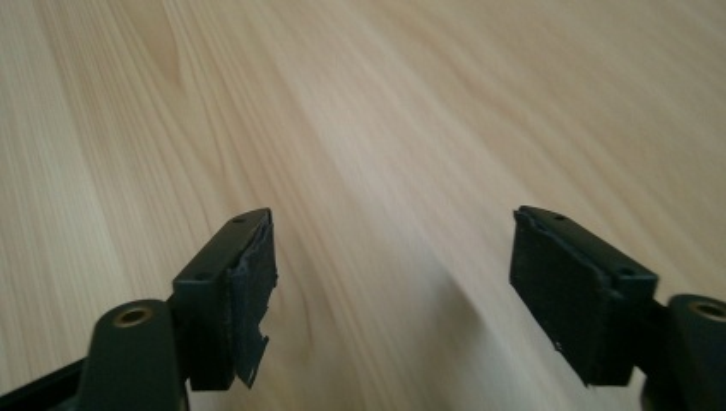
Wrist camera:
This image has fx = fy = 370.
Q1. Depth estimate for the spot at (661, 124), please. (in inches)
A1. 6.5 in.

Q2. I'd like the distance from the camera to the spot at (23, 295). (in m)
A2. 0.110 m.

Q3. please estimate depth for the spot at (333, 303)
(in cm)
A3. 12.0 cm.

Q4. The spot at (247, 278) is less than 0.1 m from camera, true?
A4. Yes.

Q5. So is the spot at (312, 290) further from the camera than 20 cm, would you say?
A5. No.

